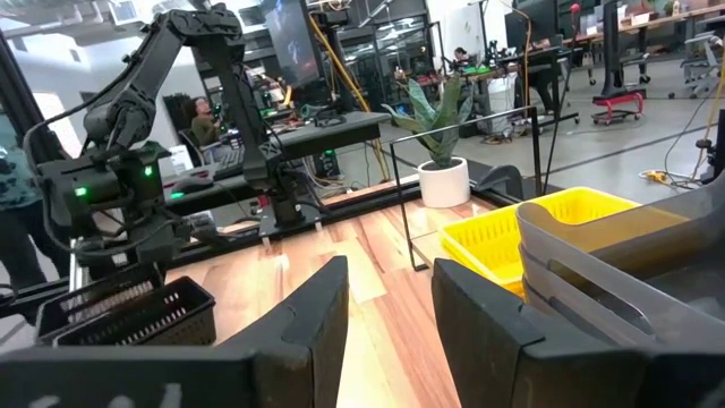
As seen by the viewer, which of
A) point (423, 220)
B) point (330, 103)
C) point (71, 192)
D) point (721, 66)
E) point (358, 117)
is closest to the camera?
point (71, 192)

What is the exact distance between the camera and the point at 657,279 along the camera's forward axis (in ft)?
0.821

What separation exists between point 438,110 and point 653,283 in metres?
0.465

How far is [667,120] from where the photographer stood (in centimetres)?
365.5

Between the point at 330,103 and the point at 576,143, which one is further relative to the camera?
the point at 576,143

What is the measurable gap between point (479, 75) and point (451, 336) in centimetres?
408.5

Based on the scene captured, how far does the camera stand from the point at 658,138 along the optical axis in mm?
3221

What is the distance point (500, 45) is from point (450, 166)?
3946 millimetres

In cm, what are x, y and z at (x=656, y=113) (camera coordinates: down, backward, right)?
(-99.2, -394.5, 321.7)

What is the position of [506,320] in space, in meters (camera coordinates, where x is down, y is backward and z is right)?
(0.021, -0.067, 0.027)

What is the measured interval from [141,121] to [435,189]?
0.487m

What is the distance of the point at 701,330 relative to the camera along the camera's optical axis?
0.114 m

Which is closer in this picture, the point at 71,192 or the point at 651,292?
the point at 651,292

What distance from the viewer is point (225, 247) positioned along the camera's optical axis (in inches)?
28.47

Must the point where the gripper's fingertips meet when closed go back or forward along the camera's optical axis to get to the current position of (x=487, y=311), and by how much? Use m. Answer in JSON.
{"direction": "back", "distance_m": 0.038}

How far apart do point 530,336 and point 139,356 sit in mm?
57

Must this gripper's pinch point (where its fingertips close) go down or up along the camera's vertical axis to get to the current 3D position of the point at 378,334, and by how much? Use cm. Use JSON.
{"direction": "down", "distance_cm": 12.0}

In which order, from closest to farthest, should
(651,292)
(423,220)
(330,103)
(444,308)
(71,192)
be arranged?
(444,308), (651,292), (71,192), (423,220), (330,103)

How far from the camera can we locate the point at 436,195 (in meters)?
0.696

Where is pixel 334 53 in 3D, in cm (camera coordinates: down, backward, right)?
(-55.7, -134.8, -9.6)

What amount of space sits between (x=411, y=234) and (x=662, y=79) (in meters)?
5.258

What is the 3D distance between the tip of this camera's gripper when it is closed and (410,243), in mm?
454

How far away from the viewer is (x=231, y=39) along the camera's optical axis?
24.37 inches

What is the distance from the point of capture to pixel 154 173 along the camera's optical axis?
1.606 feet

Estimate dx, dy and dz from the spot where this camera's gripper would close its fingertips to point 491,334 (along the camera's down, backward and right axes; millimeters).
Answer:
(6, 39, 14)

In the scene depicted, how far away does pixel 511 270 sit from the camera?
1.490ft

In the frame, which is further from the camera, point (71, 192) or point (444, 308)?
point (71, 192)
